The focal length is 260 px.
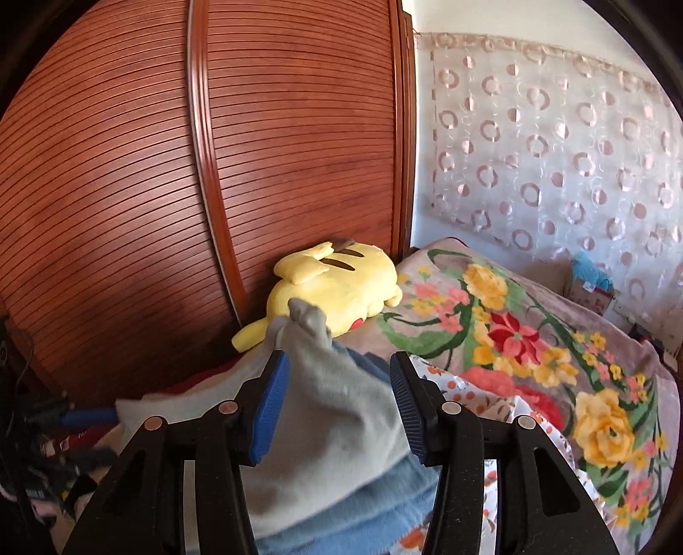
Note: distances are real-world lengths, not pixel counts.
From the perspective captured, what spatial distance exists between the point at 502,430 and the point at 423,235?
7.063 feet

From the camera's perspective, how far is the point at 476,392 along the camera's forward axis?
50.6 centimetres

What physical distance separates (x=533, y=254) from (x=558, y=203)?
38.8 centimetres

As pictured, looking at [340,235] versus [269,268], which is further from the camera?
[340,235]

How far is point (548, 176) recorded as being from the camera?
109.4 cm

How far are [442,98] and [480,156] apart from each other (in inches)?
19.87

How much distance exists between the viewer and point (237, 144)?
58.2cm

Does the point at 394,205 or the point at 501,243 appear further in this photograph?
the point at 501,243

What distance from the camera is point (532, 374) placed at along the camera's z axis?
57.8cm

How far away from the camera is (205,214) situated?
64.4 cm

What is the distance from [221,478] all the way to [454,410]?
2.82 inches

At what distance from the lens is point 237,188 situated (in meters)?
0.639

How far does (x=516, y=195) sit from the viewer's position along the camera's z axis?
1.326 meters

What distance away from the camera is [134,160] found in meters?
0.438

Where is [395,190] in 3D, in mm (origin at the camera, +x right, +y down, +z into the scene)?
(233, -419, 1032)

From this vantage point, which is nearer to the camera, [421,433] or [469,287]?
[421,433]

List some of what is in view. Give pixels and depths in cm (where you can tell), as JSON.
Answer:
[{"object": "floral blanket", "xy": [534, 342], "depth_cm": 67.1}, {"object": "grey cloth", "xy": [333, 397]}]

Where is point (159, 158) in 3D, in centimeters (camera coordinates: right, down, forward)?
(-45.2, -33.2, 48.6)
